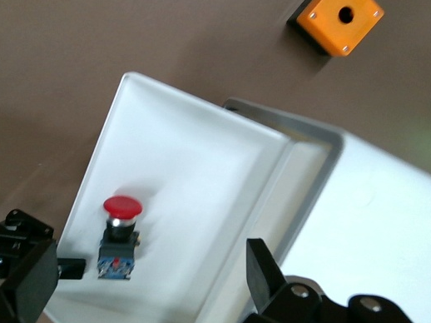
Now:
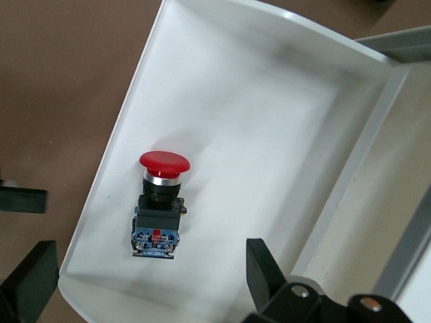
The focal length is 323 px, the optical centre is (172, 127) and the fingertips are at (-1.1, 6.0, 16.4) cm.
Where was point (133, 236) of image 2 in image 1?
[98, 263]
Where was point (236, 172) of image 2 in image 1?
[181, 211]
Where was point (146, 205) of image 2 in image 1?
[109, 239]
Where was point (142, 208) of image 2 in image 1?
[105, 242]
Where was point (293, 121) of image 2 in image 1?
[225, 172]
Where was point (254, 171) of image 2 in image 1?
[195, 210]
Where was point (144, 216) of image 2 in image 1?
[107, 248]
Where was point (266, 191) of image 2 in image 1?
[204, 225]
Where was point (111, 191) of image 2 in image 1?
[82, 226]
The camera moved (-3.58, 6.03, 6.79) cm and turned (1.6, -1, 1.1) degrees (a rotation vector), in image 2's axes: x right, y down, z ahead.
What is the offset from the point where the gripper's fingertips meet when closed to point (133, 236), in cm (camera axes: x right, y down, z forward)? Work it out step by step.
Match in image 1: (98, 263)
Lens distortion: small
Without the rotation = (98, 263) rotated by (-1.6, 1, -1.1) degrees = (106, 275)
Shift in y = 275 - 236 = 39 px
Pixels from centre = 275 - 127 = 148 px
Depth = (focal length · move down - pixels from centre · move ahead) / shift = (323 · 6.03 - 148 · 6.79) / 39 = (1947.69 - 1004.92) / 39 = 942.77 / 39 = 24.2 cm
Right of the camera = (x - centre x) · depth / focal length = (133 - 172) · 24.2 / 323 = -2.9 cm
Down from the camera = (y - centre y) · depth / focal length = (236 - 127) · 24.2 / 323 = 8.2 cm
Offset = (right, down, depth) - fingertips = (-2.9, 8.2, 24.2) - (-1.1, 6.0, 16.4) = (-1.8, 2.2, 7.8) cm
If I closed now, would that point be between the fingertips? no
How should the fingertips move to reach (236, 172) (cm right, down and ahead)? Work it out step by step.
Match in image 1: (181, 211)
Lens distortion: small
Without the rotation = (181, 211) rotated by (-1.6, 1, -1.1) degrees = (188, 221)
Shift in y = 221 - 172 = 49 px
Pixels from centre = 221 - 127 = 94 px
Depth = (focal length · move down - pixels from centre · move ahead) / shift = (323 · 6.03 - 94 · 6.79) / 49 = (1947.69 - 638.26) / 49 = 1309.43 / 49 = 26.7 cm
Right of the camera = (x - centre x) · depth / focal length = (236 - 172) · 26.7 / 323 = 5.3 cm
Down from the camera = (y - centre y) · depth / focal length = (172 - 127) · 26.7 / 323 = 3.7 cm
Offset = (right, down, depth) - fingertips = (5.3, 3.7, 26.7) - (-1.1, 6.0, 16.4) = (6.4, -2.3, 10.3) cm
If I closed now, would that point be between the fingertips? no
